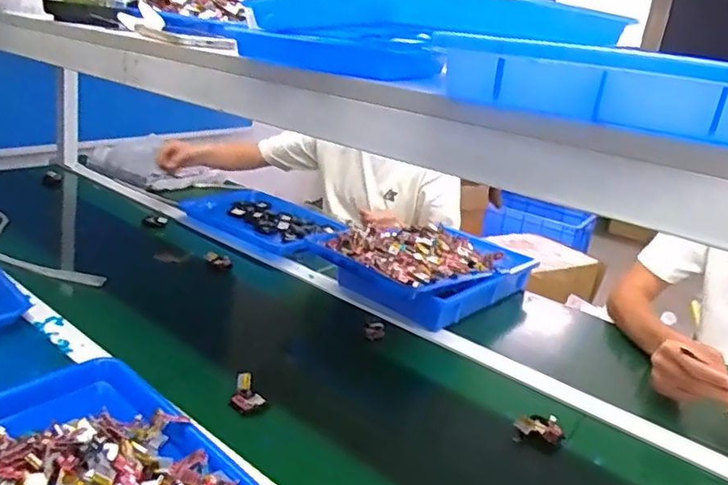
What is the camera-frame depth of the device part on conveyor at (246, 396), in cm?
72.0
